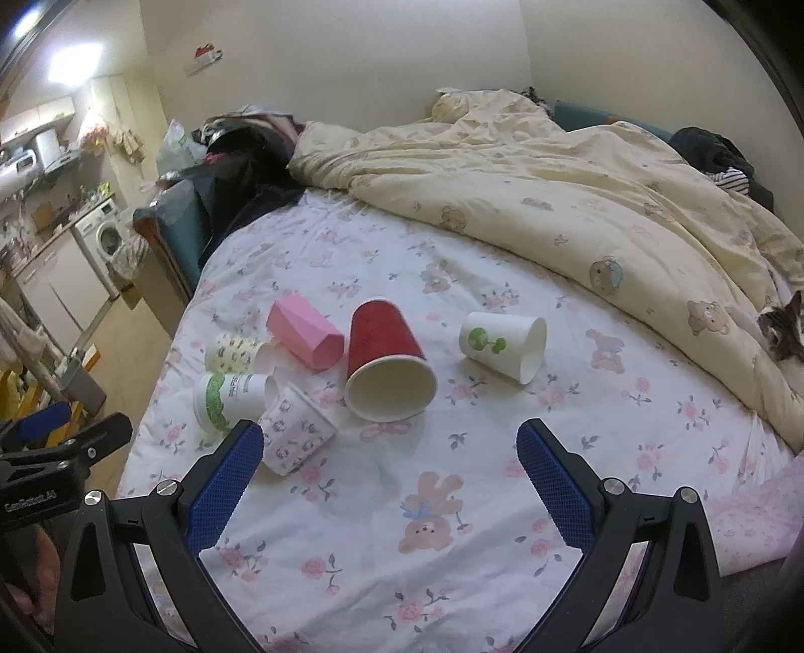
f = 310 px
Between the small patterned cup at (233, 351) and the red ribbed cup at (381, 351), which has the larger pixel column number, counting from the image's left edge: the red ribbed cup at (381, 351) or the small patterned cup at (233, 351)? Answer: The red ribbed cup.
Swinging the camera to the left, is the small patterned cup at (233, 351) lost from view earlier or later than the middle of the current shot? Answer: Later.
